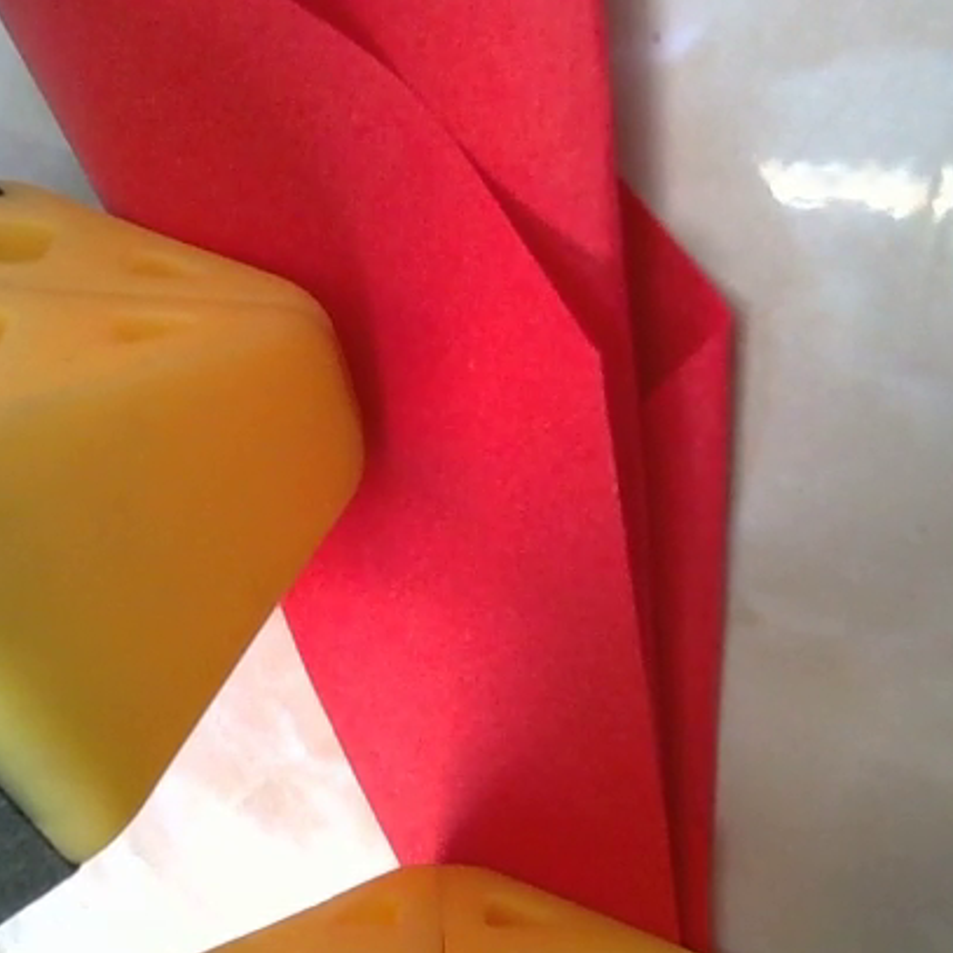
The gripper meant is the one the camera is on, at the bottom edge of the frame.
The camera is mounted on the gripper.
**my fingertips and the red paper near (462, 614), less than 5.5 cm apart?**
yep

